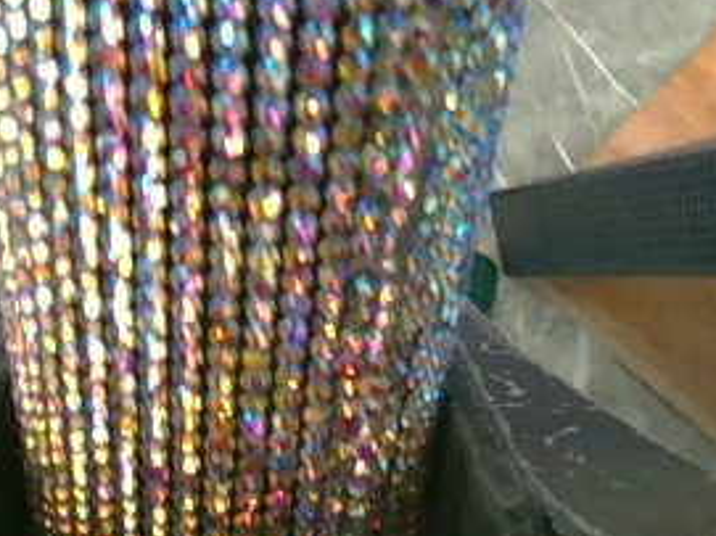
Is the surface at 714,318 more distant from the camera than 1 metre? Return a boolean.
False
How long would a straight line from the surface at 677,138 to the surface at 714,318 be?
Roughly 0.108 metres.
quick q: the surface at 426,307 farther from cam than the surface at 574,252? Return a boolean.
False
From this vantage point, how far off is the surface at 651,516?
Roughly 0.073 metres.
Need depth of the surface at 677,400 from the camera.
Roughly 0.576 metres.
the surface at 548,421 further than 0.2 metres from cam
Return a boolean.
False
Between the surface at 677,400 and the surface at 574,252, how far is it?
Roughly 0.124 metres.
